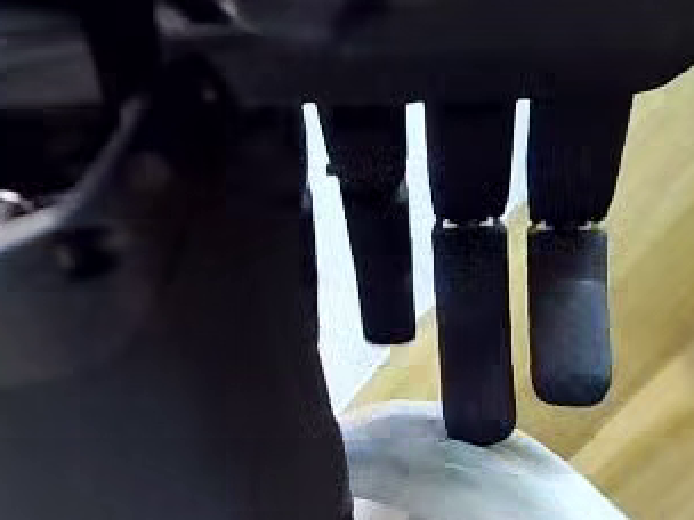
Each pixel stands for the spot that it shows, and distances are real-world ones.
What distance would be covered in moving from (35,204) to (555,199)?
88 mm

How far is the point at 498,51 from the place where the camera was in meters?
0.062

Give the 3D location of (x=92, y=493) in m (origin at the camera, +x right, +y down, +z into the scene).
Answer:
(-0.023, 0.021, 0.062)

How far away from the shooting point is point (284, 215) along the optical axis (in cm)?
6.7

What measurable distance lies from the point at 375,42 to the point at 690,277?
146 millimetres

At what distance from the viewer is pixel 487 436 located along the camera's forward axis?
0.398 ft

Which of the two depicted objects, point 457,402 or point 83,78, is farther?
point 457,402

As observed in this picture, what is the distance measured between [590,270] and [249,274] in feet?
0.248

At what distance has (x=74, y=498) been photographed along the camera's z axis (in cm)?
6.3

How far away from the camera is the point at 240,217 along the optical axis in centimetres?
6.2

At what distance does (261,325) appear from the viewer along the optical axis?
66mm

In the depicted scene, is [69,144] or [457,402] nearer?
[69,144]

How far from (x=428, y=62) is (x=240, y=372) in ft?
0.110

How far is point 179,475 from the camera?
0.064 metres

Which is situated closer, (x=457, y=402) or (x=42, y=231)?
(x=42, y=231)

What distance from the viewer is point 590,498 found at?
121 millimetres

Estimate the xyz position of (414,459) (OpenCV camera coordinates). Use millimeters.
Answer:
(11, 33, 113)

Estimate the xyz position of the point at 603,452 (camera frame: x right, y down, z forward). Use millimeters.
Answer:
(72, 54, 188)

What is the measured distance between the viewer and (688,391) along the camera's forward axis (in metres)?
0.180

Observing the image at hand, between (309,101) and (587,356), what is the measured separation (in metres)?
0.075

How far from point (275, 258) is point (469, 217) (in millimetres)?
65
